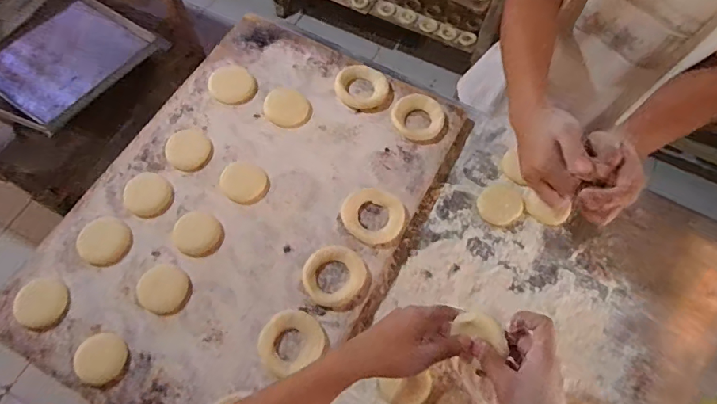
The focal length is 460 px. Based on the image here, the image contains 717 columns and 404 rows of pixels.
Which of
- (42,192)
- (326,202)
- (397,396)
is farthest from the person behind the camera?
(42,192)

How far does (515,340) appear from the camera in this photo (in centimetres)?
49.5

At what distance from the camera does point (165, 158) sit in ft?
2.25

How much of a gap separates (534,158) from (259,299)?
1.308ft

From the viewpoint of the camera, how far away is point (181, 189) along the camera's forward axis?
0.66m

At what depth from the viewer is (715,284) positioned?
0.78 metres

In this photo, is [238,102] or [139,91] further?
[139,91]

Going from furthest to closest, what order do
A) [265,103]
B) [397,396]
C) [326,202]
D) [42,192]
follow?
[42,192] > [265,103] > [326,202] > [397,396]

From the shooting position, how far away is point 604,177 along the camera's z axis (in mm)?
526

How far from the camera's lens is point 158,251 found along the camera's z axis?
0.62 m

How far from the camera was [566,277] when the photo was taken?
647mm

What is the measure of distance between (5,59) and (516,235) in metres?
1.79

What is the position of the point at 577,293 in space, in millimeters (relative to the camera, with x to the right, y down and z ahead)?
(305, 127, 635)

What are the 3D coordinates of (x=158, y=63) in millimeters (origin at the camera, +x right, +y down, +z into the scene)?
(-750, -520, 1719)

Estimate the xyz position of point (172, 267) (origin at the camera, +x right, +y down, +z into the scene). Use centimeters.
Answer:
(-25.1, 8.8, 61.8)

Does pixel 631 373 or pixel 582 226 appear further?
pixel 582 226

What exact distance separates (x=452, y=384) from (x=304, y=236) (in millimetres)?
273

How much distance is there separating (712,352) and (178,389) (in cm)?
82.8

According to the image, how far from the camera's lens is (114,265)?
0.61 metres

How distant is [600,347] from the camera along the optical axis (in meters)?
0.60

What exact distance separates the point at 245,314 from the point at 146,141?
311mm

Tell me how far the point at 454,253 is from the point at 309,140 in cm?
27.8

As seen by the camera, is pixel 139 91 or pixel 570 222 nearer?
pixel 570 222
